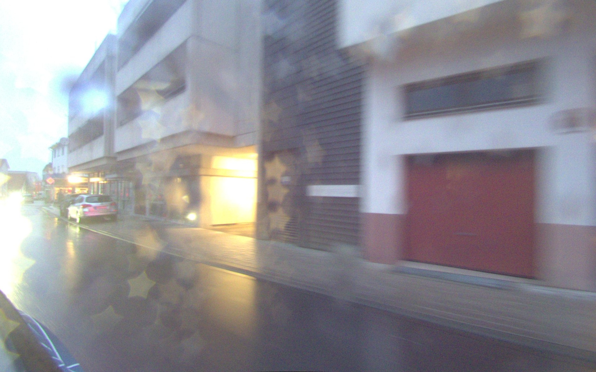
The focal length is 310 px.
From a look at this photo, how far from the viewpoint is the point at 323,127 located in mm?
7917

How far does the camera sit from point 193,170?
13.5 meters

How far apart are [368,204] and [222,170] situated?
342 inches

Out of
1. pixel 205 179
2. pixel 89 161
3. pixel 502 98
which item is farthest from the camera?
pixel 89 161

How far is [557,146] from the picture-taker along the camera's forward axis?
4.76 metres

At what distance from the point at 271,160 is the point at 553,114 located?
681 centimetres

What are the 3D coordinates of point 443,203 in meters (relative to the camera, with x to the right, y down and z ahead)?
(2.90, 0.35, 5.98)

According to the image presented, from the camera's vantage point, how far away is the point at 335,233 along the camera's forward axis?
753 centimetres

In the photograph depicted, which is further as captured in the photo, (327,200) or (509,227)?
(327,200)

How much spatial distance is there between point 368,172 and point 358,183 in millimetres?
521

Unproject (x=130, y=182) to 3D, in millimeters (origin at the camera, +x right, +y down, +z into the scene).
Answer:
(-10879, -184, 20676)

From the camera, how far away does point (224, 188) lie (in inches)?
549

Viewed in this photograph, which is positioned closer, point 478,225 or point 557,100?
point 557,100

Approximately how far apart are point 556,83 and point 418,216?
118 inches

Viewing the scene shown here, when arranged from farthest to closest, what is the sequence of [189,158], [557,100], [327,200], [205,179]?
[189,158], [205,179], [327,200], [557,100]

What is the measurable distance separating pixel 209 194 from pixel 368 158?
8.67m

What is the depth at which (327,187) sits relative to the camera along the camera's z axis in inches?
307

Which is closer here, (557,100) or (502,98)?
(557,100)

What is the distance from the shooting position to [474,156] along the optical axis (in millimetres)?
5553

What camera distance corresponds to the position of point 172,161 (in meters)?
15.8

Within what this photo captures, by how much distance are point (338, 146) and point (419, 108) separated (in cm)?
213

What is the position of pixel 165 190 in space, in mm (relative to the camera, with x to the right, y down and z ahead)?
(-6405, 292, 15526)

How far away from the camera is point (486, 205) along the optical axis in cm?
554
